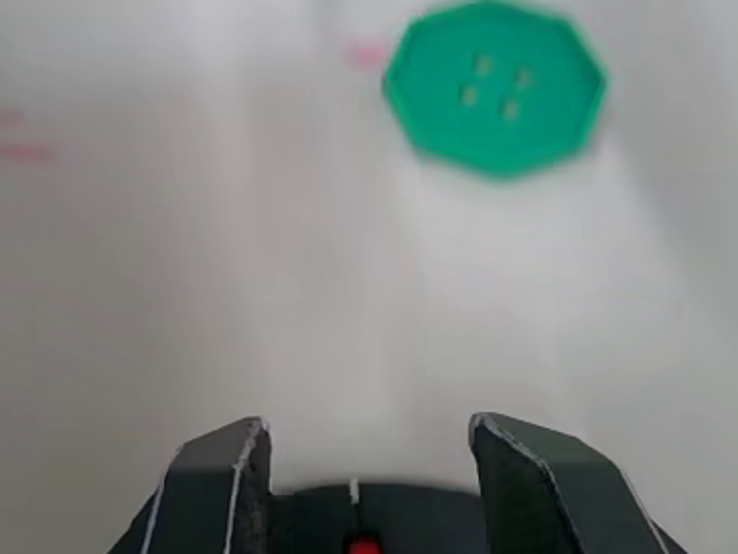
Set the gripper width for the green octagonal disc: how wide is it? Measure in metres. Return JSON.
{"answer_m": 0.047}

